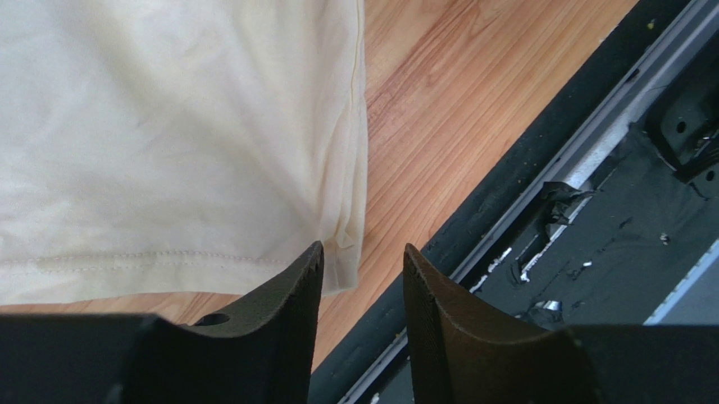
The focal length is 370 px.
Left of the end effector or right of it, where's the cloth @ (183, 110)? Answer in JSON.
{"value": "left"}
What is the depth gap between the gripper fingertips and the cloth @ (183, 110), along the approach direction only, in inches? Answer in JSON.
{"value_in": 1.4}
